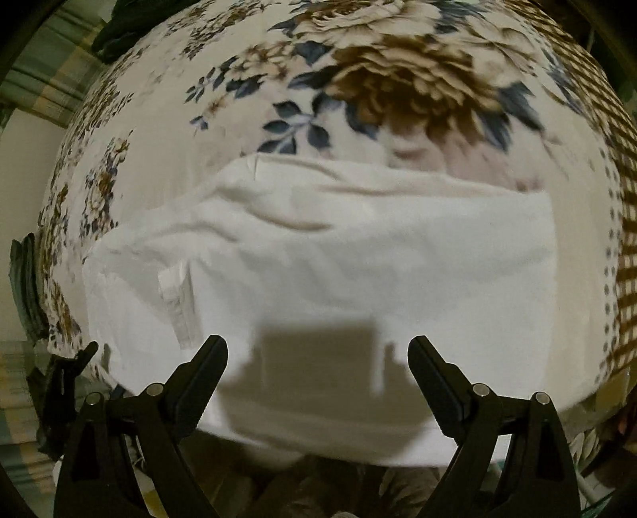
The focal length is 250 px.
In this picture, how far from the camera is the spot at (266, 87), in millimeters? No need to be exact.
196

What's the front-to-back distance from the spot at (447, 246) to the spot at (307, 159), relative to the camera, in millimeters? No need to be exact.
40

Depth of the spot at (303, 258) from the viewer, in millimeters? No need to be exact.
168

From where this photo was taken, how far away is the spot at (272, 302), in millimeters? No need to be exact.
177

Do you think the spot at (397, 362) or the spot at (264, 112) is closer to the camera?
spot at (397, 362)

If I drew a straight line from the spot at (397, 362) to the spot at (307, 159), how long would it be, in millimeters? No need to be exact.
167

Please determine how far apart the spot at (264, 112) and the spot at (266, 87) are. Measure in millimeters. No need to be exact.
36

